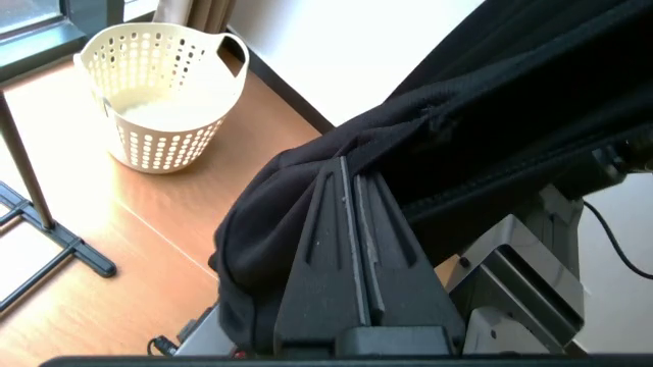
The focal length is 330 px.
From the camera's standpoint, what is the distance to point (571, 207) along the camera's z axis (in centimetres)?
47.3

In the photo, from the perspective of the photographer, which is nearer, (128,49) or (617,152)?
(617,152)

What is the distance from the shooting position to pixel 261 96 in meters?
1.473

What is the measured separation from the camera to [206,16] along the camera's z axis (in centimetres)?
117.9

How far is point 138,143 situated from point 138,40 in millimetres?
337

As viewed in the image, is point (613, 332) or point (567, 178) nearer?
point (567, 178)

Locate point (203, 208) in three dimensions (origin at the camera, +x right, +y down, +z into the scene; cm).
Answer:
(-40.2, 8.6, 110.6)

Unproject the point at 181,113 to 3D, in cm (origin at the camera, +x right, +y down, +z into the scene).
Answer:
(-51.9, -25.4, 120.2)

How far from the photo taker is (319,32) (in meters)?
1.264

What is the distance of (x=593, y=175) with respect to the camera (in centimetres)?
43.7

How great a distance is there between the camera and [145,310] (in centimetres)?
89.3

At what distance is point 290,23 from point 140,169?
786mm

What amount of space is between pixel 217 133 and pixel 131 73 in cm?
34.3

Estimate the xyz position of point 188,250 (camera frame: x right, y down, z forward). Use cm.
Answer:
(-41.8, 20.9, 101.8)

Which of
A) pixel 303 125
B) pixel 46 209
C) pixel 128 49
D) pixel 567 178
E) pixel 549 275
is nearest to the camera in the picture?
pixel 549 275

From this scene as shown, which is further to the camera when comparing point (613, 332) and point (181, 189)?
point (613, 332)

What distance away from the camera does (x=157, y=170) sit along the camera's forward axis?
1047 mm

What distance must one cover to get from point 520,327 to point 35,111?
133.4cm

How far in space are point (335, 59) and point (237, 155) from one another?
1.769 ft

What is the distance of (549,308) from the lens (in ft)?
1.195

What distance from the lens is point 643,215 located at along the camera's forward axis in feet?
3.579

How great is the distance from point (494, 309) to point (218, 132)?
45.51 inches

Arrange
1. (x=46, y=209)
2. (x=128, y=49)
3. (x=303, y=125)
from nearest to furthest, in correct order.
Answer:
(x=46, y=209), (x=128, y=49), (x=303, y=125)
